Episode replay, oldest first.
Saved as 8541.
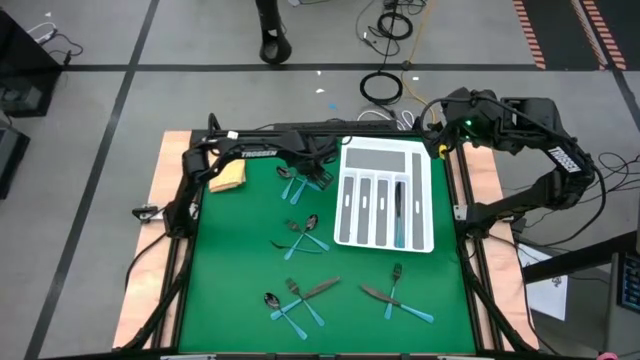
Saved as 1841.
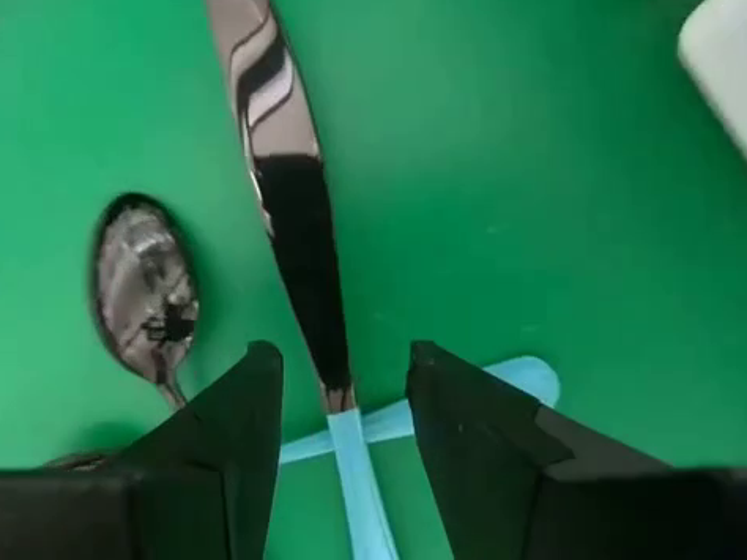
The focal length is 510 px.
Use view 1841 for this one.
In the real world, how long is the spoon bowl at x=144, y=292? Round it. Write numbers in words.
five centimetres
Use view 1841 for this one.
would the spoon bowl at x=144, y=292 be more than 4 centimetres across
no
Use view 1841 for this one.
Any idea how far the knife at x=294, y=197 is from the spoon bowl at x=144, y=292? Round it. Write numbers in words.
five centimetres
